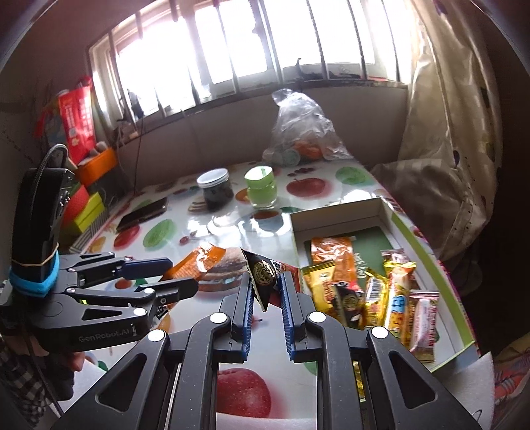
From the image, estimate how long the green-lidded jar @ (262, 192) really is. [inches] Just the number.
3.2
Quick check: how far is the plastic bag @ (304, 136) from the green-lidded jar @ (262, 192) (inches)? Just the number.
8.2
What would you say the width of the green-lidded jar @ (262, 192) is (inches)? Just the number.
2.1
